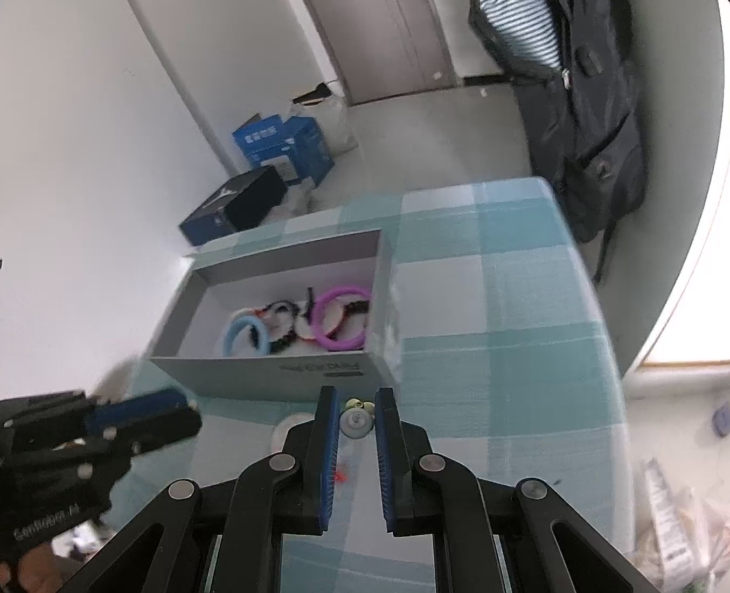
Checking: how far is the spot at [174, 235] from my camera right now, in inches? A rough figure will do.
41 inches

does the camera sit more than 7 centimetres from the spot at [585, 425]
yes

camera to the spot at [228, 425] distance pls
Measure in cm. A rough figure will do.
23 centimetres

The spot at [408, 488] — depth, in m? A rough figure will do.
0.07 metres

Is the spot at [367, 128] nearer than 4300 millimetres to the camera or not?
yes

